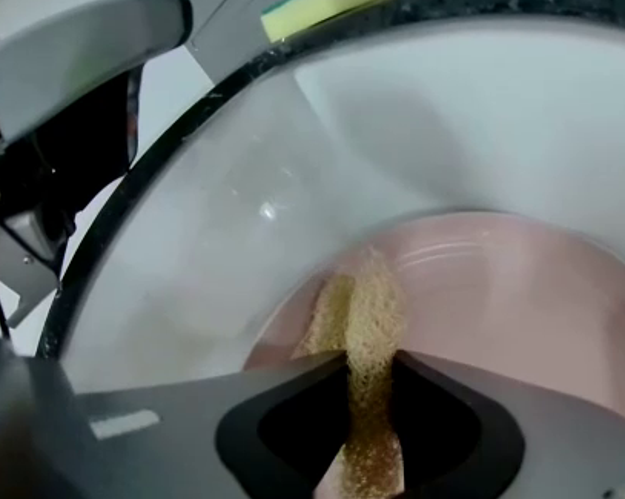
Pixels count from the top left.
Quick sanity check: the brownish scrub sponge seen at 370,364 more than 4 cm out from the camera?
Yep
